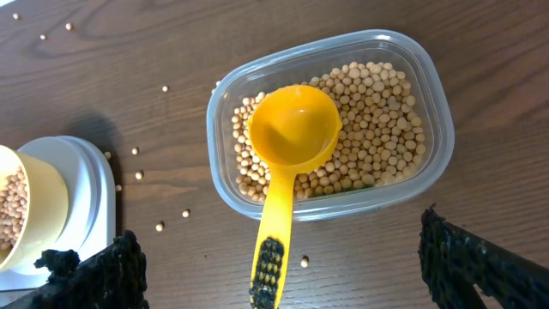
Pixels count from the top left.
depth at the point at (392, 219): 22.9 centimetres
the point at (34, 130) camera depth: 36.4 centimetres
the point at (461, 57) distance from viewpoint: 24.1 centimetres
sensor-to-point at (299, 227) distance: 24.8 centimetres
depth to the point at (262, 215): 17.7 centimetres
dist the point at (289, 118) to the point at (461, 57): 16.5 centimetres
